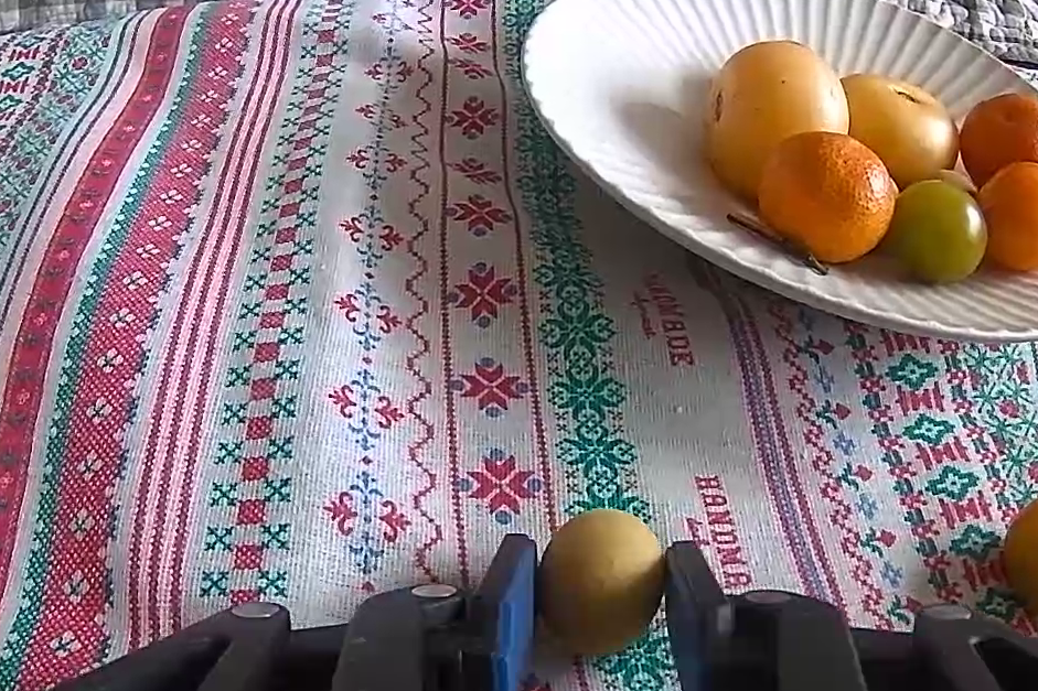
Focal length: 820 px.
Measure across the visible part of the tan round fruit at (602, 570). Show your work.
Physical span ~ 2.8 cm
Endpoints: (602, 508), (602, 656)
Span in the image = 656 - 508 = 148 px
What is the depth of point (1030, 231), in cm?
21.4
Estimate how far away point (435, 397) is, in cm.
19.6
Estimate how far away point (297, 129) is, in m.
0.251
